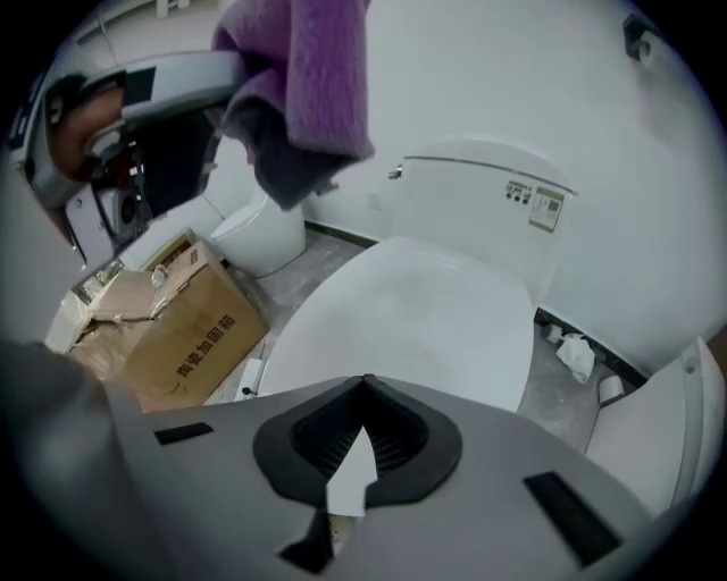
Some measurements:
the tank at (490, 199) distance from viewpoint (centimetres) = 26.0
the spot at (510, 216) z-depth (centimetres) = 24.8
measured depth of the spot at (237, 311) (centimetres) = 62.3
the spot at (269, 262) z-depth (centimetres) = 106.2
